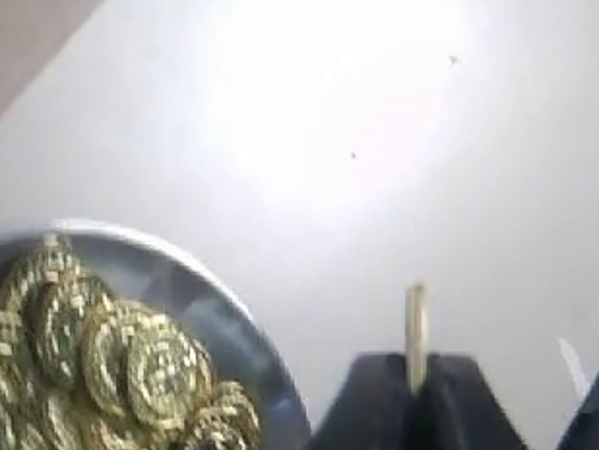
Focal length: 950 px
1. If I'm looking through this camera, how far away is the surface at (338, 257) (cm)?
43.0 centimeters
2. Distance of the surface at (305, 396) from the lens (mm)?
395 millimeters
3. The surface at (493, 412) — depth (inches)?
3.9 inches
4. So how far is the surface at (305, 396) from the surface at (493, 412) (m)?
0.300 meters
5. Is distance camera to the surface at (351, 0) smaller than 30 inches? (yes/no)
yes
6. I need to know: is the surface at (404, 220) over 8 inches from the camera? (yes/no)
yes
